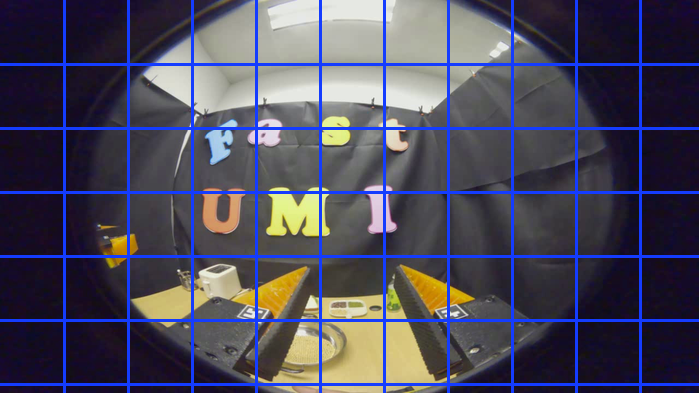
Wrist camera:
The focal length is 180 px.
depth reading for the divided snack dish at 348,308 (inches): 25.3
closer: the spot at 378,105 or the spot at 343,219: spot at 343,219
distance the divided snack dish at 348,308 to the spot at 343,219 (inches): 22.9
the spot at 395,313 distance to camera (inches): 23.0
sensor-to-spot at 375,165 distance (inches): 46.4
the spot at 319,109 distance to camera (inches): 47.1
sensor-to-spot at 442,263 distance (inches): 40.4
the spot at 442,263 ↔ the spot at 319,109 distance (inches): 62.0
